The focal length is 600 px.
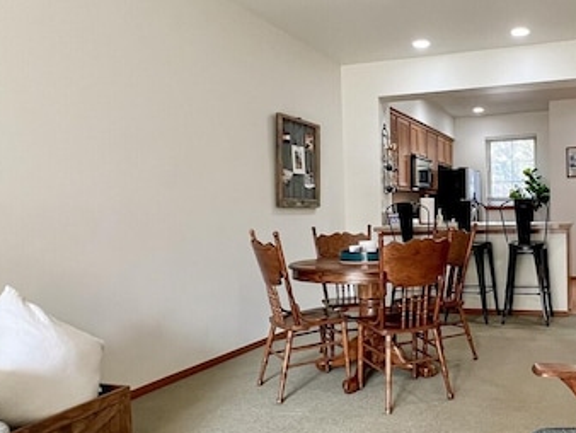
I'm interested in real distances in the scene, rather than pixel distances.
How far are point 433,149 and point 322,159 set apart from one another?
309cm

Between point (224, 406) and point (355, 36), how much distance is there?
11.4 ft

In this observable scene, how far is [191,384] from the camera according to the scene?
3798 millimetres

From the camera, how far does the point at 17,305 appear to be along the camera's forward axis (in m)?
2.44

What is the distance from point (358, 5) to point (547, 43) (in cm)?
200

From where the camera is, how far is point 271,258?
3.46 metres

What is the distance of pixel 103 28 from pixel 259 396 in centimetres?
219

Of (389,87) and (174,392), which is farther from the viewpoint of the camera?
(389,87)

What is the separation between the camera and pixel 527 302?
19.2ft

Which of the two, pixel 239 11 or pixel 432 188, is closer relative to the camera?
pixel 239 11

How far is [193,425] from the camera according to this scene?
302 cm

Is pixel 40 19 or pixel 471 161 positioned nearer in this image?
pixel 40 19

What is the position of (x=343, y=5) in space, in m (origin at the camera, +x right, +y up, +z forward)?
(0.43, 1.56, 4.63)

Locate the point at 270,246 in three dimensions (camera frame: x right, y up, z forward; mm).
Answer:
(-92, -176, 3481)

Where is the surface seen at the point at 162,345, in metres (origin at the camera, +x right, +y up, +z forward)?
(-0.76, -0.81, 3.82)

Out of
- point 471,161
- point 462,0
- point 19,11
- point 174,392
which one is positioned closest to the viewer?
point 19,11

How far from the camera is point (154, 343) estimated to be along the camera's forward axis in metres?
3.75

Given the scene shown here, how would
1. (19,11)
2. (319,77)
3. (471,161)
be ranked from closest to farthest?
(19,11) → (319,77) → (471,161)

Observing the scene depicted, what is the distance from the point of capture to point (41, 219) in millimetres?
3088

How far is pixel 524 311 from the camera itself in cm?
584

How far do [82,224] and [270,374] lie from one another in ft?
4.89

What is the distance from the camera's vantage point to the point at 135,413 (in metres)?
3.29

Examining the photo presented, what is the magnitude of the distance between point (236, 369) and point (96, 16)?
7.51ft
